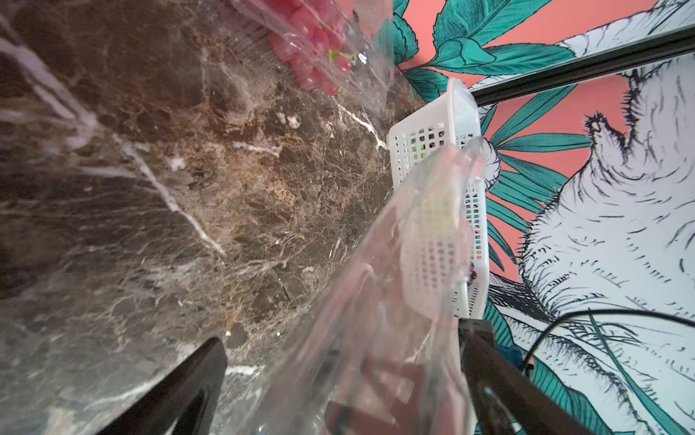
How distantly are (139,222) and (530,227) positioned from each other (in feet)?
2.17

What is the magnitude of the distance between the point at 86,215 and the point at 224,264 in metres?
0.07

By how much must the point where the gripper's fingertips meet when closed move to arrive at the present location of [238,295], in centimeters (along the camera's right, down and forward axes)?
(-7.5, 0.7, 8.2)

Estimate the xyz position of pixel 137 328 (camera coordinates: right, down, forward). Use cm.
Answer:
(-10.9, 5.9, 13.0)

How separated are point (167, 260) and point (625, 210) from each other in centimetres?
70.2

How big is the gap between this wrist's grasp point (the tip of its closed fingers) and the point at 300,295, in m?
0.14

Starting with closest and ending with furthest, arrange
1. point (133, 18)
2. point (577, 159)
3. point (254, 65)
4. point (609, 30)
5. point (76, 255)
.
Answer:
point (76, 255)
point (133, 18)
point (254, 65)
point (609, 30)
point (577, 159)

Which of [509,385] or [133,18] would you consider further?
[133,18]

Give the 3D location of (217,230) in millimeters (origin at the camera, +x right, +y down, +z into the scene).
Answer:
(-84, 12, 167)

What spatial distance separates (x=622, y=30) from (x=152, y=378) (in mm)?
746

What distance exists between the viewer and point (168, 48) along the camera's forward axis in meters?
0.15

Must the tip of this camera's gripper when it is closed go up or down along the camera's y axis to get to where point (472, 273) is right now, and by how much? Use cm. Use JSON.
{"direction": "down", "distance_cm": 7.1}

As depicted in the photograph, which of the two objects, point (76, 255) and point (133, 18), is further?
point (133, 18)

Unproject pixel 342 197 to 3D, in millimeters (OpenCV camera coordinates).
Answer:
(1, -15, 285)

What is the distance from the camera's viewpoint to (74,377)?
0.365ft

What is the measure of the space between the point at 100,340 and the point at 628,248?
72.5cm

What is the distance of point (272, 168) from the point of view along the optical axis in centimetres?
20.5

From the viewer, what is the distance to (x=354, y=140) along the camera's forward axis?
1.018 feet

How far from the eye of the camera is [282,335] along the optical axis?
20.7cm

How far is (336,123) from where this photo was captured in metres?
0.28

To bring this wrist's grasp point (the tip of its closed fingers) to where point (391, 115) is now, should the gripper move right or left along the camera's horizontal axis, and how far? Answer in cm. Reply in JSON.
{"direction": "right", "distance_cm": 8.4}

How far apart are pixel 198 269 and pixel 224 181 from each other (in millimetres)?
58

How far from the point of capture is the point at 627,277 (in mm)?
446

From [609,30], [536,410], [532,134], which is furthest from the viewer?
[532,134]

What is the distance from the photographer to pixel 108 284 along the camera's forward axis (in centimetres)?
12.2

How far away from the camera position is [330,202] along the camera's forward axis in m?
0.27

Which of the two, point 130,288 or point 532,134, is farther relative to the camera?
point 532,134
